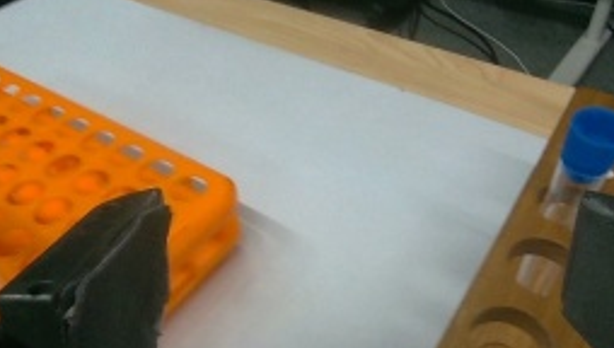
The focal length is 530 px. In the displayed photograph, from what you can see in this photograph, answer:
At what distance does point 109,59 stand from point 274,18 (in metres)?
0.16

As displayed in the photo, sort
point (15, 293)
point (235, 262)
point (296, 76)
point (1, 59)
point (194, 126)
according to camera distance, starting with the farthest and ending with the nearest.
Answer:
1. point (1, 59)
2. point (296, 76)
3. point (194, 126)
4. point (235, 262)
5. point (15, 293)

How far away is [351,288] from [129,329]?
0.19 metres

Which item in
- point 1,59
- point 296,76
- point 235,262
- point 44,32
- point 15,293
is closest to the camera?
point 15,293

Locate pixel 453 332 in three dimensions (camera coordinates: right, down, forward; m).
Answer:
(0.041, 0.045, 0.147)

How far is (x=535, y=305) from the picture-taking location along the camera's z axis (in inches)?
5.94

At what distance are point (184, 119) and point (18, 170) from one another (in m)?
0.12

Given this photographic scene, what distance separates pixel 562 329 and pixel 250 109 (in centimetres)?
27.0

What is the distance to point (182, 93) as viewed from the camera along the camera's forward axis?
39.6 centimetres

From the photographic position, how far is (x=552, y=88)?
0.41 meters

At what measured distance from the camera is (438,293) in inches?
10.03

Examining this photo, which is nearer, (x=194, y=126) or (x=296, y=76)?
(x=194, y=126)

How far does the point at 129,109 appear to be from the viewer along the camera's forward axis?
383 millimetres

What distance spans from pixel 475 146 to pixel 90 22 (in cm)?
36.2

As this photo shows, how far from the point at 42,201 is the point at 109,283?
202 mm

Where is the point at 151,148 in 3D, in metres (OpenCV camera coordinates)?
(-0.080, -0.013, 0.272)

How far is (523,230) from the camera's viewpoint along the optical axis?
17.2cm

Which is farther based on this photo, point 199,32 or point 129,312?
point 199,32

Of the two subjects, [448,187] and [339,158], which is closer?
[448,187]

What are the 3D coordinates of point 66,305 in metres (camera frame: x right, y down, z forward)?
(-0.029, 0.016, 0.063)

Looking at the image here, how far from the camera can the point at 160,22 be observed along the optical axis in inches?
18.86

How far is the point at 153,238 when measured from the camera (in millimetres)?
86

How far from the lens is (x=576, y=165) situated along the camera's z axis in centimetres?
15.3
